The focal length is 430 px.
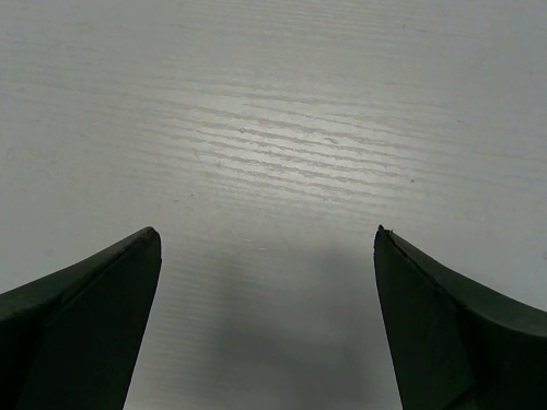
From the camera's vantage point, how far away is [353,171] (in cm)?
21.1

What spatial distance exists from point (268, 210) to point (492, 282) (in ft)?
0.375

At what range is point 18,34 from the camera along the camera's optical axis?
22.4cm

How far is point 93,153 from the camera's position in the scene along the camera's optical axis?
0.219 meters

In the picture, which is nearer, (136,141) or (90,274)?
(90,274)

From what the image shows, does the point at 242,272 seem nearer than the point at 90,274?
No

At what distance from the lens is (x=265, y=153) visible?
8.41 inches

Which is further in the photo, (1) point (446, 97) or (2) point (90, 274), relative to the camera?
(1) point (446, 97)

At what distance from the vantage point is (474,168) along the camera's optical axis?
0.207 m

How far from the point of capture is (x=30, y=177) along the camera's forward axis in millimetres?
221

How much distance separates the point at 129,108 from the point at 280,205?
3.60 inches

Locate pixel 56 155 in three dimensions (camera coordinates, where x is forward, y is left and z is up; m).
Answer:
(0.220, 0.111, 0.025)

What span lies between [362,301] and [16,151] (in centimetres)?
19.1

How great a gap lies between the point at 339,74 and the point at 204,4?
0.079 m

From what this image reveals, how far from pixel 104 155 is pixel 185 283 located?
77 millimetres

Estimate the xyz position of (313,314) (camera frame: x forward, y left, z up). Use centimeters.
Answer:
(21.0, -2.0, -5.3)

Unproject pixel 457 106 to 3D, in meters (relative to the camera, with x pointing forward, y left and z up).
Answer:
(0.208, -0.091, 0.049)

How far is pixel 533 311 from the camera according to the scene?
3.21 inches

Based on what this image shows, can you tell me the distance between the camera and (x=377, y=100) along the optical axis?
0.211 meters

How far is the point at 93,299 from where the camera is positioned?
9.9cm

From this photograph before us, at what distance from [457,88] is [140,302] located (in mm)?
176
